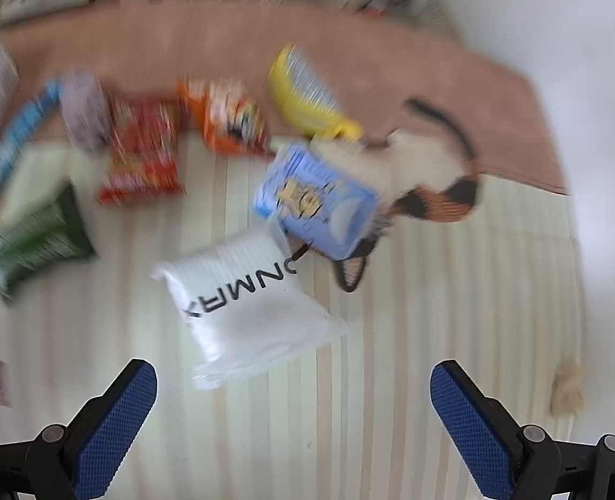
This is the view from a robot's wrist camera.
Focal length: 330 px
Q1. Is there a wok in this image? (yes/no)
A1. no

Q2. Depth estimate for the white pouch, please.
A2. approx. 22.6 cm

Q3. Point to a blue packet.
A3. (x=317, y=205)

